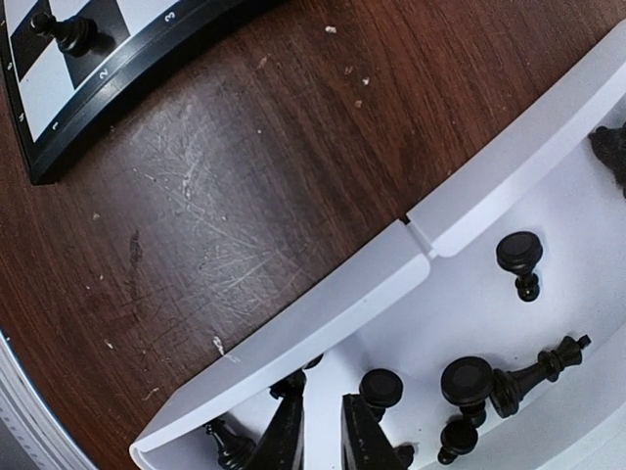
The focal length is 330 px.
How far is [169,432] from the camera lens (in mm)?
88

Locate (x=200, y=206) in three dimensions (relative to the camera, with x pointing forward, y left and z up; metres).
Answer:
(0.114, 0.042, 0.010)

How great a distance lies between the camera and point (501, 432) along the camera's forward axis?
0.361 ft

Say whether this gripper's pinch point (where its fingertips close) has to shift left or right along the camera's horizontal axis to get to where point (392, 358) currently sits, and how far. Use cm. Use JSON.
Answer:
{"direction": "right", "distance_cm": 2.6}

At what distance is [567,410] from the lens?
92mm

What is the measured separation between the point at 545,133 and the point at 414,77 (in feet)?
0.16

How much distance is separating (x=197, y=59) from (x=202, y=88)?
0.039 ft

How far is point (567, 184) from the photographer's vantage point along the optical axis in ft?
0.30

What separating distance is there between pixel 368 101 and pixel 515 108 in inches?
2.00

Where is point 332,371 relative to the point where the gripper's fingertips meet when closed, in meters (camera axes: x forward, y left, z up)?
(0.025, -0.004, 0.003)

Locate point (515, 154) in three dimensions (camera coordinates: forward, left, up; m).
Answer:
(0.066, -0.046, 0.018)

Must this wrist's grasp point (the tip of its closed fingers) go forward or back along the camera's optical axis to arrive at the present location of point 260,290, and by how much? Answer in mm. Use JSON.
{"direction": "forward", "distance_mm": 25}

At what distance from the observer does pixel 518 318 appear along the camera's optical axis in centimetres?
10.3

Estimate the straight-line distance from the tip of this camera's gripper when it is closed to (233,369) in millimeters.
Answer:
30

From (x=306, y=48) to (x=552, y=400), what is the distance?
0.17 m

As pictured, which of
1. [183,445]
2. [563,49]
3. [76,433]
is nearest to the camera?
[563,49]

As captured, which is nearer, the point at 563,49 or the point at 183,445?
the point at 563,49

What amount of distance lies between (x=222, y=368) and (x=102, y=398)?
0.11m

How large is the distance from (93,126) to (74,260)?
6.7 cm

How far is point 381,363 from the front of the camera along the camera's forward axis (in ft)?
0.37

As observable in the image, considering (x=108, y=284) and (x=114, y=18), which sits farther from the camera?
(x=108, y=284)

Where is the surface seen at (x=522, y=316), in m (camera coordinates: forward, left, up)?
(0.103, -0.075, -0.031)

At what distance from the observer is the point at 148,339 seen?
5.13 inches

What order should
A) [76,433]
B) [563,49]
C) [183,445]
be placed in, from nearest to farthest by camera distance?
[563,49]
[183,445]
[76,433]

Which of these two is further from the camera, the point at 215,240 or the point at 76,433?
the point at 76,433

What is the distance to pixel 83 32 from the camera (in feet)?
0.28

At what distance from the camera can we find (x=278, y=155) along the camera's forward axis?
10.6 centimetres
